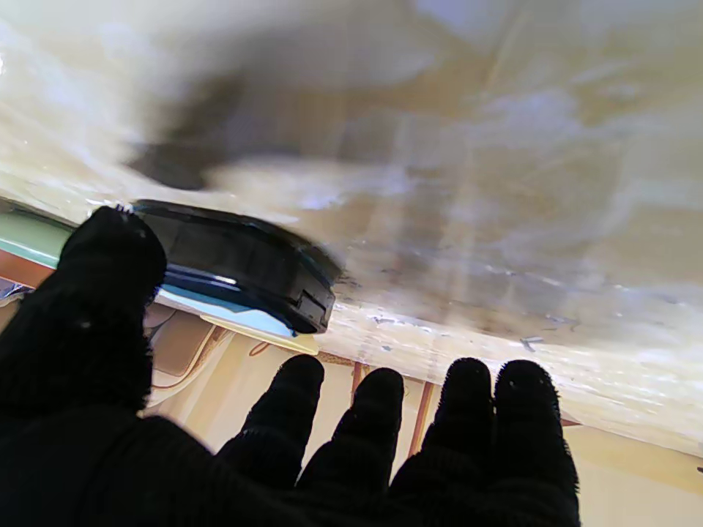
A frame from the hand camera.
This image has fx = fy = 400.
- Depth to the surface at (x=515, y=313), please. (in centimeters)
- roughly 13.6cm
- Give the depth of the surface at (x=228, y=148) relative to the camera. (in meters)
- roughly 0.081m
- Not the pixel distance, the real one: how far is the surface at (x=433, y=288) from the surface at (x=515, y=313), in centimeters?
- roughly 2.8cm
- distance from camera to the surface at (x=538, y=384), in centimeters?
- roughly 13.0cm
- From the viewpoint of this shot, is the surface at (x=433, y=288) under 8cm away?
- no
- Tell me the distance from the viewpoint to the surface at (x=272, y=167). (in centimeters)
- roughly 8.3cm
